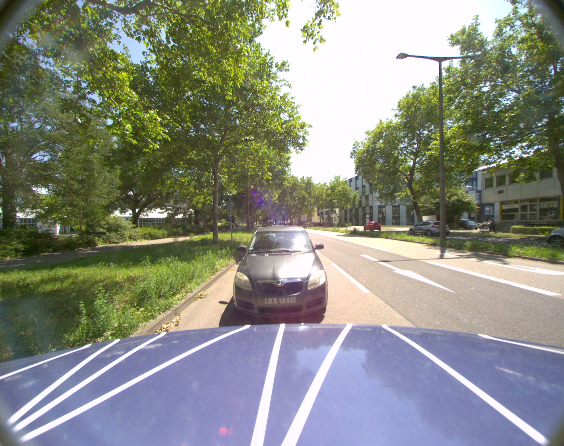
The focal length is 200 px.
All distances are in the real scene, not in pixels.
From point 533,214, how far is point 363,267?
1317 inches

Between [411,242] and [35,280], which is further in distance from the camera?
[411,242]

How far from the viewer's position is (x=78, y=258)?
956 centimetres

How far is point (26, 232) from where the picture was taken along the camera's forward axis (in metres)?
10.8

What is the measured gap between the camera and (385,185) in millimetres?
29197

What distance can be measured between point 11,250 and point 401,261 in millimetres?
16918

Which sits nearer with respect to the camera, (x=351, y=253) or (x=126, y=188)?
(x=351, y=253)

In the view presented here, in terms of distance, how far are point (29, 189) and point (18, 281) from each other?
28.9 feet

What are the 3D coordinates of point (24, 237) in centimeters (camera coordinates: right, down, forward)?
(-1323, 63, 1015)

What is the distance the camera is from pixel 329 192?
59541 mm

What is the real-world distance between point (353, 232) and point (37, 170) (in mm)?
26249

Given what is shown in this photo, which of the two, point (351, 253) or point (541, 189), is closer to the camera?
point (351, 253)

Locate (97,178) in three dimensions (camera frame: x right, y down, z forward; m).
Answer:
(-11.56, -2.94, 12.35)

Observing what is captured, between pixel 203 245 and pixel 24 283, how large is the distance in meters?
8.01

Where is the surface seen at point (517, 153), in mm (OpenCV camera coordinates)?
(19527, -5951, 16483)

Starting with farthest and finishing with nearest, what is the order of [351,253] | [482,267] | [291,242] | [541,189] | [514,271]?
[541,189] → [351,253] → [482,267] → [514,271] → [291,242]

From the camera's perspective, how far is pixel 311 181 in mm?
54713

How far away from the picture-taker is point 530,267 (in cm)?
657

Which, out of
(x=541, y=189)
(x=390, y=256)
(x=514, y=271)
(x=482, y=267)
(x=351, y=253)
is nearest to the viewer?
(x=514, y=271)

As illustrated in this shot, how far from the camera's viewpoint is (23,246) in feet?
31.7

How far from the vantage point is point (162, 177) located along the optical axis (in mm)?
14099

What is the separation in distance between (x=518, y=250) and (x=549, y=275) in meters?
2.86

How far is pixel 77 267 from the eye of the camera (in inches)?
262
